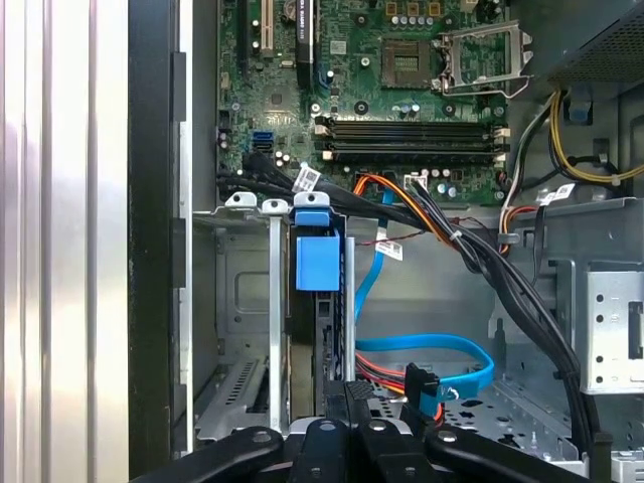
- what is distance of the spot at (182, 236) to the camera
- 18.2 centimetres
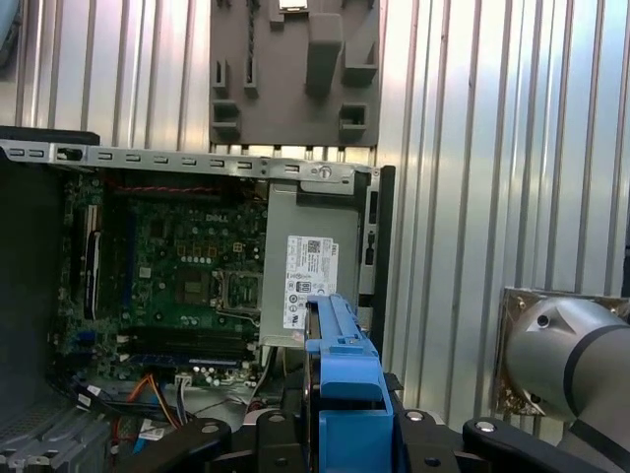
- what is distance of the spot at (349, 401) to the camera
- 11.8 centimetres
